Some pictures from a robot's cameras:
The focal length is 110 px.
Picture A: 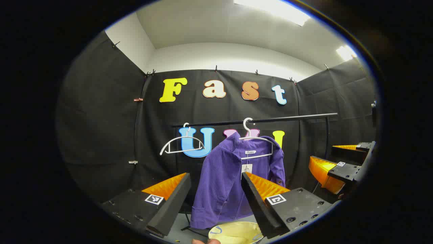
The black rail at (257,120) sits 44 cm from the camera.
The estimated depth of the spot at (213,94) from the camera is 108 cm.
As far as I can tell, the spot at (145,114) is 96 cm from the camera.
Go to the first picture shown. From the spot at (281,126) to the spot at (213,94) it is 79 cm.
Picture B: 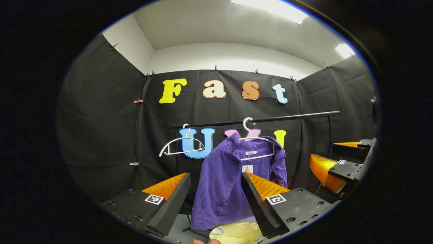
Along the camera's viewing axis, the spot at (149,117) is 96 cm out.
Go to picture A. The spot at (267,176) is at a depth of 43 cm.
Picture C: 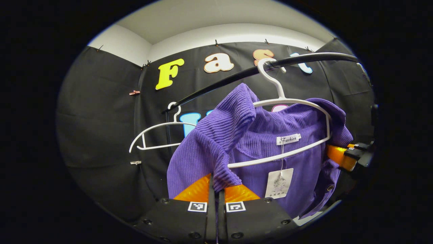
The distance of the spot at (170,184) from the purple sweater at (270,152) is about 17 cm.
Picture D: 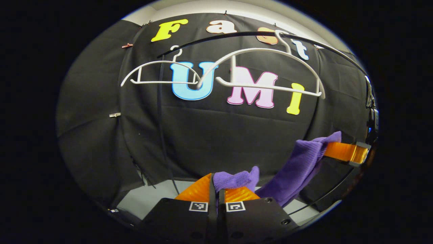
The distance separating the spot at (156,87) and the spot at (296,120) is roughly 113 cm.
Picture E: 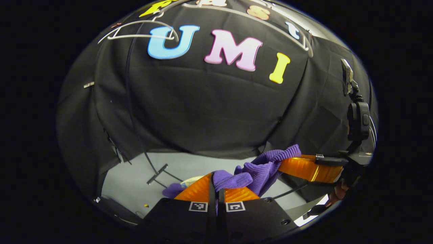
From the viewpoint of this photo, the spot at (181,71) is 56 cm away.
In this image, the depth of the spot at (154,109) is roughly 69 cm.
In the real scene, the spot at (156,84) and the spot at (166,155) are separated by 74 cm, point to point.
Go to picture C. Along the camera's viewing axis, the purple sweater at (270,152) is 16 cm out.
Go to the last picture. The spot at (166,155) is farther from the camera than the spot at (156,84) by 36 cm.
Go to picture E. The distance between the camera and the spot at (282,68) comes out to 59 cm.
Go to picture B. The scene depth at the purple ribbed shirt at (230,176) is 37 cm.
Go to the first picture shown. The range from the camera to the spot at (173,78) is 109 cm.
